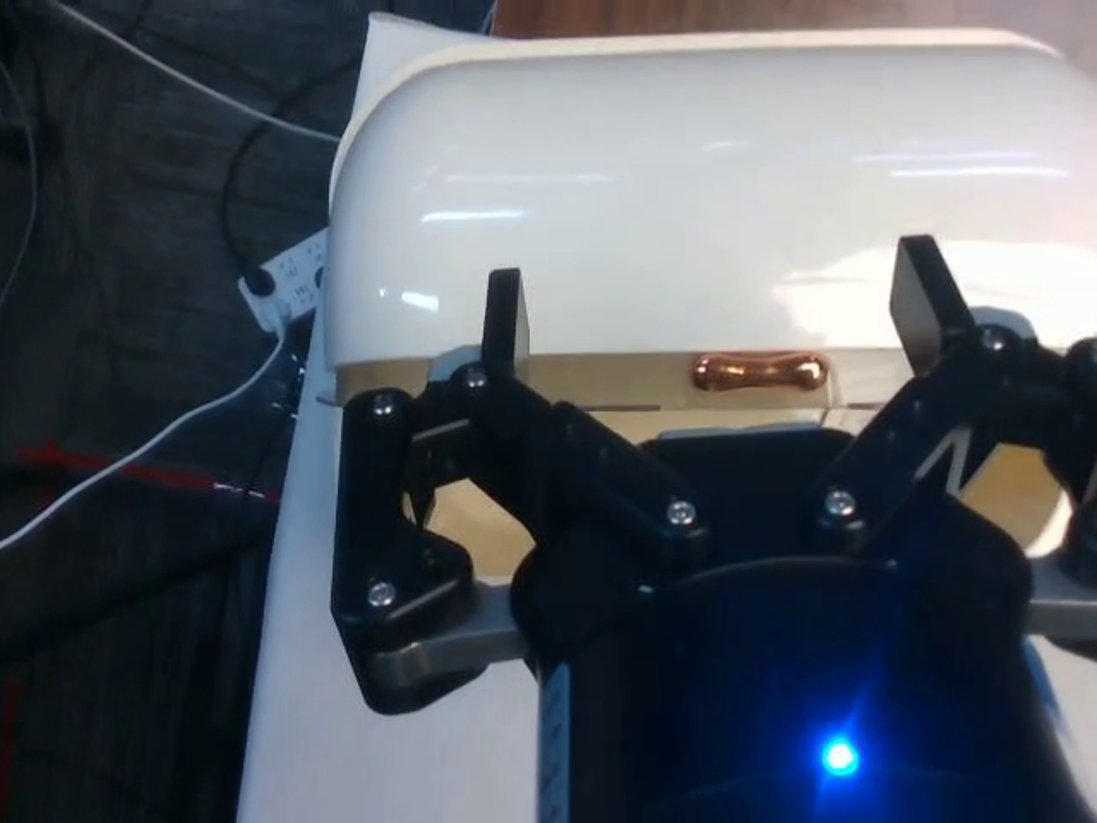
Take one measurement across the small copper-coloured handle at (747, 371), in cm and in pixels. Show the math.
Actual size ≈ 4.2 cm
Opposite edges: (693, 372), (826, 370)
Size in pixels = √((826 - 693)² + (372 - 370)²) = 133 px
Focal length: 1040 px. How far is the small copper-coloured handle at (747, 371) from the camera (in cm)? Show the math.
Depth = focal length × actual size / size in pixels = 1040 × 4.2 / 133 = 32.8 cm
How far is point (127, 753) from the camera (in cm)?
153.4
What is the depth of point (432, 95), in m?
0.377
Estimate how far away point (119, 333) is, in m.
1.482
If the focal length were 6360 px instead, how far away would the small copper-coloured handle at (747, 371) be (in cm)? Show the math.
Depth = focal length × actual size / size in pixels = 6360 × 4.2 / 133 = 200.8 cm
